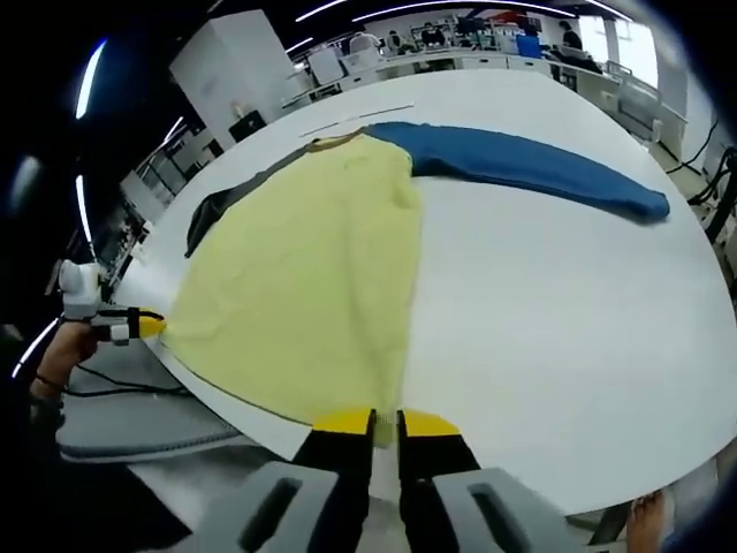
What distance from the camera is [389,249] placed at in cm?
18.0

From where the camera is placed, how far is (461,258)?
16.0 centimetres

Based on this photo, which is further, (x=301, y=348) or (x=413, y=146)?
(x=413, y=146)

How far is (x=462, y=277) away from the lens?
0.505 feet

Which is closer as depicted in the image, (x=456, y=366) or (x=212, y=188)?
(x=456, y=366)

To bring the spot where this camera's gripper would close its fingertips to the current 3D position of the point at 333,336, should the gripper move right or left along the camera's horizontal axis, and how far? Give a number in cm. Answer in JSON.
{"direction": "left", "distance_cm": 4.2}

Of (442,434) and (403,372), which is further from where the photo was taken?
(403,372)

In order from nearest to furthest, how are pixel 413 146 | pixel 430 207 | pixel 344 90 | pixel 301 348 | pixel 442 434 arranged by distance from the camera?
pixel 442 434
pixel 301 348
pixel 430 207
pixel 413 146
pixel 344 90

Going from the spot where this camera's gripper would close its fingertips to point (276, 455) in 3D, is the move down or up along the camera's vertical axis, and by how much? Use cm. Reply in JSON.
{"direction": "down", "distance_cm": 5.8}

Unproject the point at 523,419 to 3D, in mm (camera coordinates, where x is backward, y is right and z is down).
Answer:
(-99, 74, 64)

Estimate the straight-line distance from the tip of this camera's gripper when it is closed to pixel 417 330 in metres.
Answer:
0.04

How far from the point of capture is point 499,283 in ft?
0.47

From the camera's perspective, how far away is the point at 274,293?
0.649 ft

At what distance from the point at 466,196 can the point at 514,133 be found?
177 millimetres

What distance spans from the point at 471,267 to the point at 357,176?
0.17 m

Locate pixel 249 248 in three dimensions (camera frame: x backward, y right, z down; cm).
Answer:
(-25.0, -15.2, -5.5)

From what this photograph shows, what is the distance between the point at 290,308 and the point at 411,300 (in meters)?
0.10

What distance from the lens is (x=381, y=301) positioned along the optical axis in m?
0.16

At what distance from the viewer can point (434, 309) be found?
15.1cm

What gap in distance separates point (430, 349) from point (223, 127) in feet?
11.33

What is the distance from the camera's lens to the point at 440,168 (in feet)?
0.71

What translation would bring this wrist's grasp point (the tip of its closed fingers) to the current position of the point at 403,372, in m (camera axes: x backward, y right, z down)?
(-0.008, 0.002, -0.011)

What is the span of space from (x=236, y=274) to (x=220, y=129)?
3329 mm

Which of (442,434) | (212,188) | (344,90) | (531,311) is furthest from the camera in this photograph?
(344,90)

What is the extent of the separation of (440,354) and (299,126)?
0.75m

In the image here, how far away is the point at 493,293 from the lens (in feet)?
0.47

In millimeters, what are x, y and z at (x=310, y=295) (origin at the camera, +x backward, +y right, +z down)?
(-182, -54, 0)
